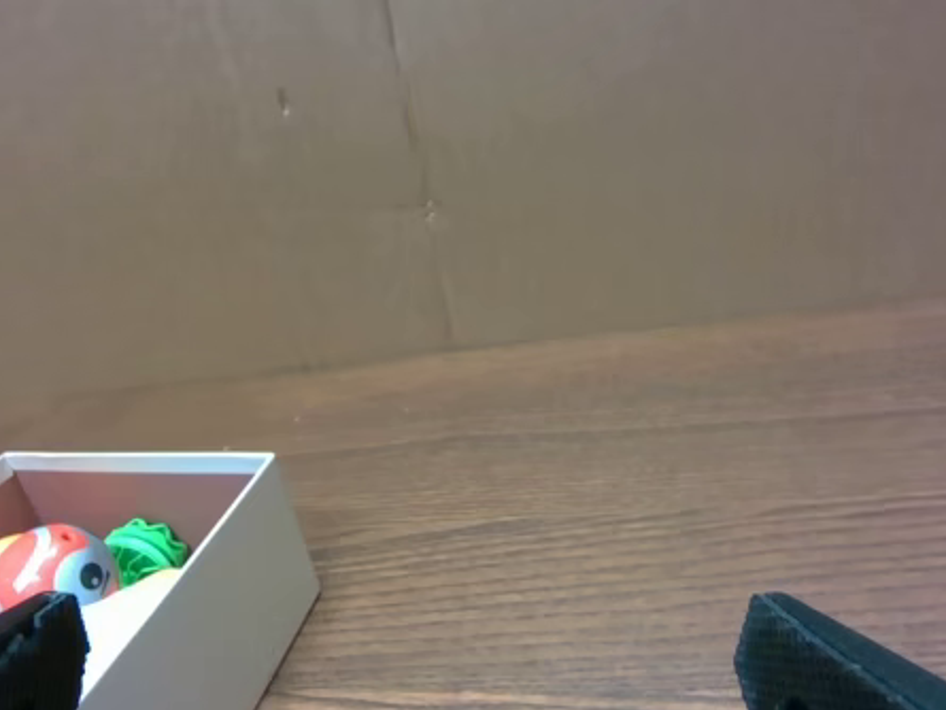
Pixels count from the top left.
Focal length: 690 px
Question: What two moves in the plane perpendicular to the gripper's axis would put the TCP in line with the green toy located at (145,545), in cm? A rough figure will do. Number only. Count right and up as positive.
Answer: (-14, -16)

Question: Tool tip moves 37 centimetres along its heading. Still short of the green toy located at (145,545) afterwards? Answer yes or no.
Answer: No.

